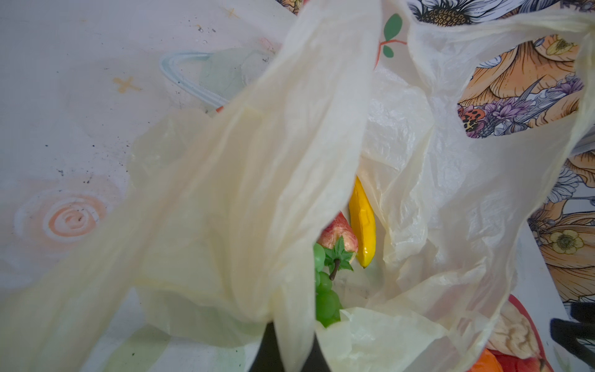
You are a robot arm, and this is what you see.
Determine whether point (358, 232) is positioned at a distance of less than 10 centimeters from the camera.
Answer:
No.
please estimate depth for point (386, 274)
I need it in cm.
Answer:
26.6 centimeters.
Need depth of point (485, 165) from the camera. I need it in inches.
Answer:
7.7 inches.
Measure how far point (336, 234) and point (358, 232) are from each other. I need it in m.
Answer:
0.070 meters.
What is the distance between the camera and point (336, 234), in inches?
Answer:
8.1 inches.
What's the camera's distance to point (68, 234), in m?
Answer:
0.154 meters.
